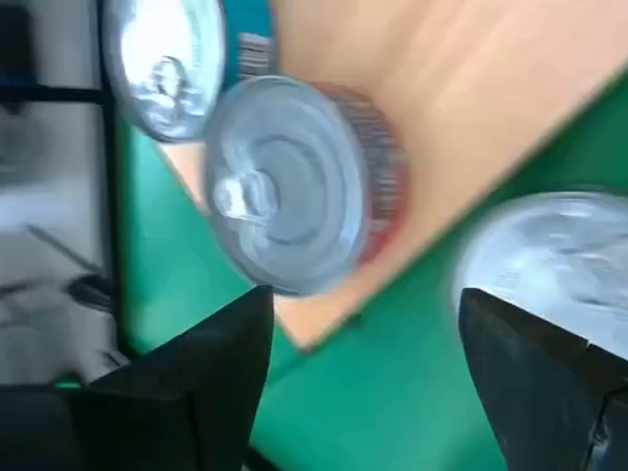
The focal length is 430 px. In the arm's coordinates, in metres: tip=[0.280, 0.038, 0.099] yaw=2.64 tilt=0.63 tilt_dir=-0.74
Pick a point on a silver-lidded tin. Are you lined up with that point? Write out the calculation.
Silver-lidded tin: pixel (582, 255)
Spot straight below the gripper: (462, 251)
Error right in the image ≈ 0.042 m
Error up in the image ≈ 0.004 m
Image right, in the arm's axes = (cos(yaw), sin(yaw)) = (cos(2.64), sin(2.64)) = (-0.877, 0.481)
Image up, in the arm's axes = (-sin(yaw), cos(yaw)) = (-0.481, -0.877)
Move = error right · image right + error up · image up = 0.042 · (-0.877, 0.481) + 0.004 · (-0.481, -0.877) = (-0.039, 0.017) m
Goal = tip + move = (0.280, 0.038) + (-0.039, 0.017) = (0.241, 0.055) m
Distance to move = √((-0.039)² + 0.017²) = 0.043 m
Lined up (within 0.02 m)? 0.043 ≥ 0.02, so no
